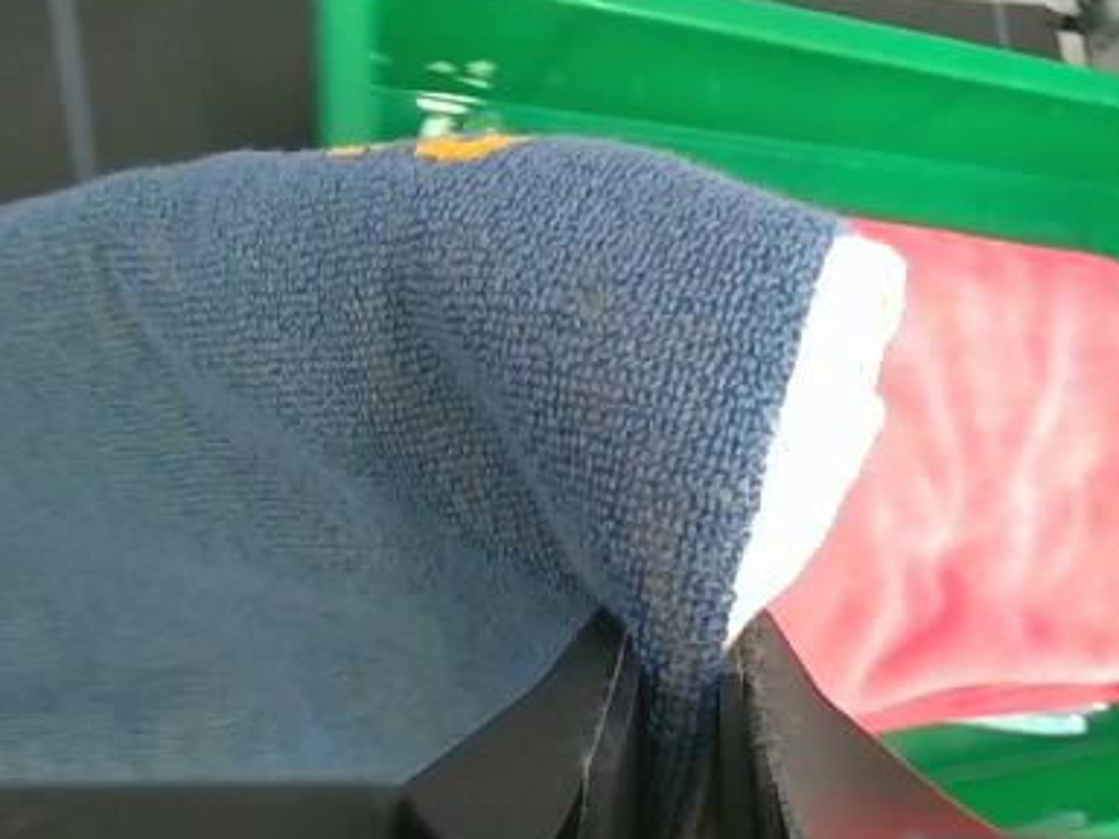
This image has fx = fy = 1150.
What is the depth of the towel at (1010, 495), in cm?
39.5
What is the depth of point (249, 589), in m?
0.15
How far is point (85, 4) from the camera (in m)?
0.28
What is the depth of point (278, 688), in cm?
15.7
